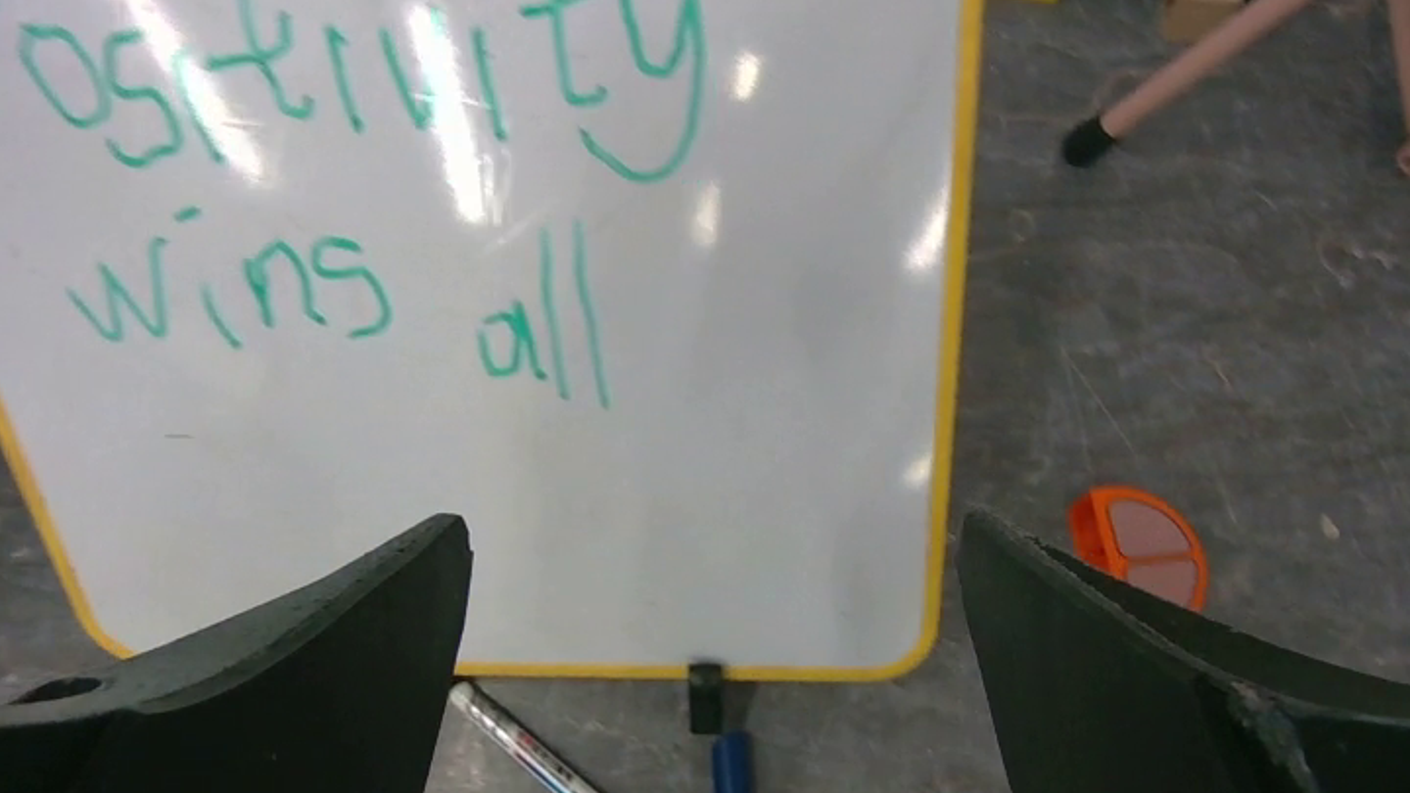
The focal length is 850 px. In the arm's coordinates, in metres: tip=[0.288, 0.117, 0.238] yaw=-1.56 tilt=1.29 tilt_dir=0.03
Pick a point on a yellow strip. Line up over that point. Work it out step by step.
Yellow strip: at (754, 674)
Going straight down, the gripper lands at: (750, 678)
Gap right in the picture ≈ 0.002 m
Gap up in the picture ≈ 0.001 m
Picture right, in the arm's axes = (cos(yaw), sin(yaw)) = (cos(-1.56), sin(-1.56)) = (0.011, -1.000)
Picture up, in the arm's axes = (-sin(yaw), cos(yaw)) = (1.000, 0.011)
Move = gap right × picture right + gap up × picture up = 0.002 × (0.011, -1.000) + 0.001 × (1.000, 0.011) = (0.001, -0.002) m
Target = tip + move = (0.288, 0.117) + (0.001, -0.002) = (0.289, 0.115) m
Length of the move = √(0.001² + (-0.002)²) = 0.002 m
Already lined up (within 0.02 m)? 0.002 < 0.02, so yes
